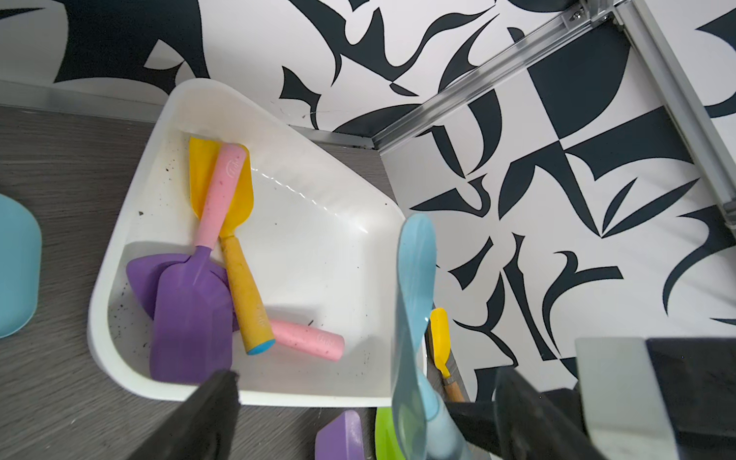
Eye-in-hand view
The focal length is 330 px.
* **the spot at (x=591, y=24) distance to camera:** 19.6 in.
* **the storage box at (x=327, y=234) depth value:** 18.4 in.
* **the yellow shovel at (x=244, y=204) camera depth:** 13.0 in.
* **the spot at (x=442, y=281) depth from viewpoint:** 27.8 in.
